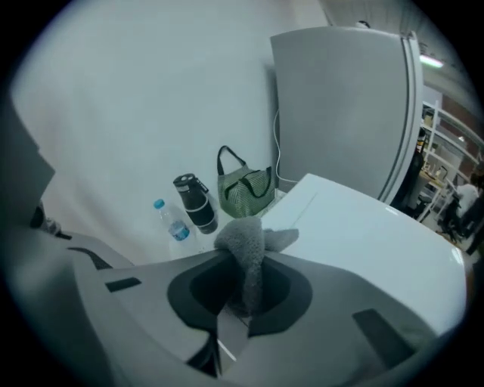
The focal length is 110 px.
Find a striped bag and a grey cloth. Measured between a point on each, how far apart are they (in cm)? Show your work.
Striped bag: at (246, 191), depth ≈ 40.0 cm
Grey cloth: at (246, 252), depth ≈ 8.5 cm
Gap across the image ≈ 5.1 cm
Depth gap = 40.0 - 8.5 = 31.5 cm
Total distance = √(gap across the image² + depth gap²) = √(5.1² + 31.5²) = 31.9 cm
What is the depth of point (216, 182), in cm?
50.4
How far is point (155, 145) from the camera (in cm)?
30.7
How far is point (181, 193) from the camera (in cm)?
33.5
